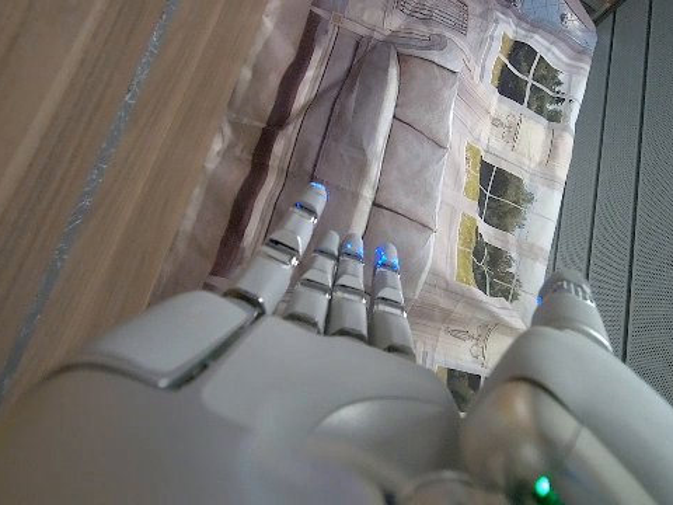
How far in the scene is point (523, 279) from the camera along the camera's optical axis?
736 millimetres

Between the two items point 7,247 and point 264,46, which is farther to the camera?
point 264,46

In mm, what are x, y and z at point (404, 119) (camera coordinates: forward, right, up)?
(652, 146, 256)

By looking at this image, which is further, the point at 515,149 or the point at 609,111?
the point at 609,111

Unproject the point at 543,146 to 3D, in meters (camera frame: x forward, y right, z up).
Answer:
(0.797, 0.568, 0.269)

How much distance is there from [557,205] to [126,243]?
3.001 ft

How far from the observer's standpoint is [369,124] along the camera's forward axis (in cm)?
62.9

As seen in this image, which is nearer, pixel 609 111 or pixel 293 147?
pixel 293 147

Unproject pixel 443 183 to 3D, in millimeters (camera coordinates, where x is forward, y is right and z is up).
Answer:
(668, 238, 141)

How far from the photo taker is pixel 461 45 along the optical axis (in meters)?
0.74

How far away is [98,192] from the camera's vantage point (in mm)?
346

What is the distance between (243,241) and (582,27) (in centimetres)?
115.2

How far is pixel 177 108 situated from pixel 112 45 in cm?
14.6

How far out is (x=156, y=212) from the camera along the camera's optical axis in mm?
482

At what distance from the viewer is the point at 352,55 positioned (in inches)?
27.95

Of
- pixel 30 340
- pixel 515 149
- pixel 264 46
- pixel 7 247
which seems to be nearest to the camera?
pixel 7 247

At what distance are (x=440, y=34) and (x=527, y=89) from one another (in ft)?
0.98

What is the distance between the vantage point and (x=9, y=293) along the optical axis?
280mm

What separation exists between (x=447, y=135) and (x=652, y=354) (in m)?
1.13

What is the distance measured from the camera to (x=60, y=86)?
0.27 m

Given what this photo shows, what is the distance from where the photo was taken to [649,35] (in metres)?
1.42

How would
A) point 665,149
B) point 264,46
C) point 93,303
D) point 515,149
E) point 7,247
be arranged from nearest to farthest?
point 7,247, point 93,303, point 264,46, point 515,149, point 665,149

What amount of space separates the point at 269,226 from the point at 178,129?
0.18 metres
